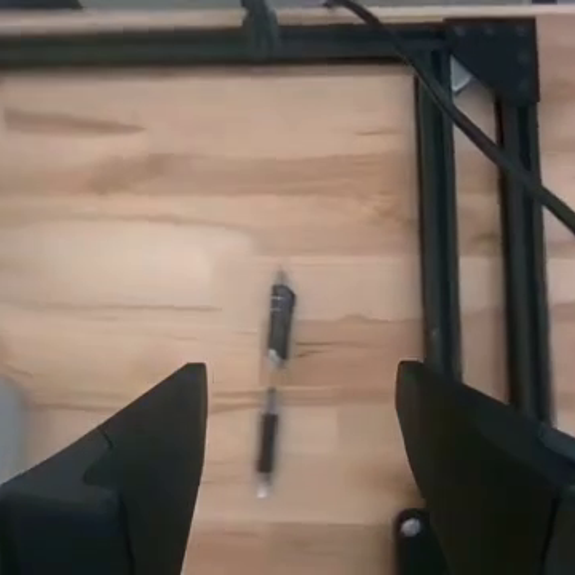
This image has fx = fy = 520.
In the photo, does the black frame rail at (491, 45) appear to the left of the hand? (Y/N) N
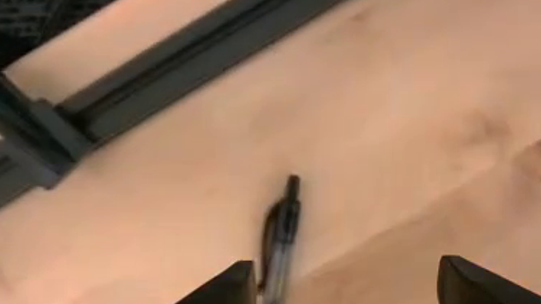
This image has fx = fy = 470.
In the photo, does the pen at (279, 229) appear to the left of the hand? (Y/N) Y
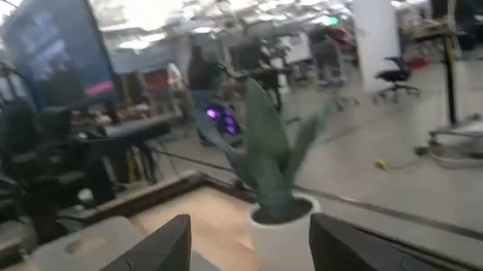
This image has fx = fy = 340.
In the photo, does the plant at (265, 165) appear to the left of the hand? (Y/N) N
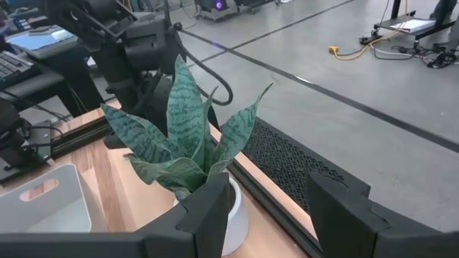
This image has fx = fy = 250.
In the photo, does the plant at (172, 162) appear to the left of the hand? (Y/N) Y
